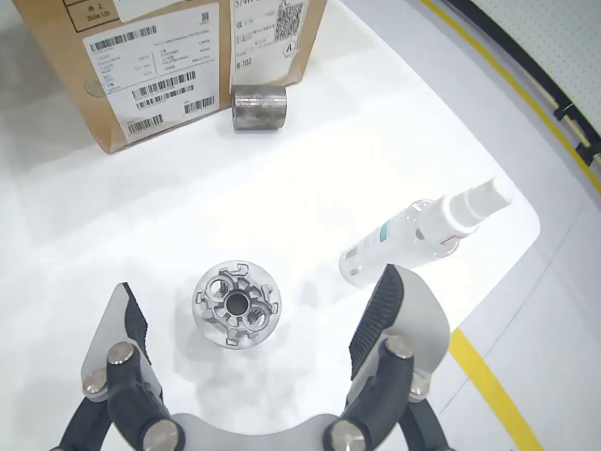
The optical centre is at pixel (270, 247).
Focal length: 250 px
Using a camera-centered coordinate system with x right, y down, z forward, where is the white bottle, in cm? 8.9, -1.5, 15.4
Give three numbers, x, y, z, in cm: the position of the dull metal cylinder relative to the camera, with axes x right, y down, z forward. -0.6, -14.7, 23.5
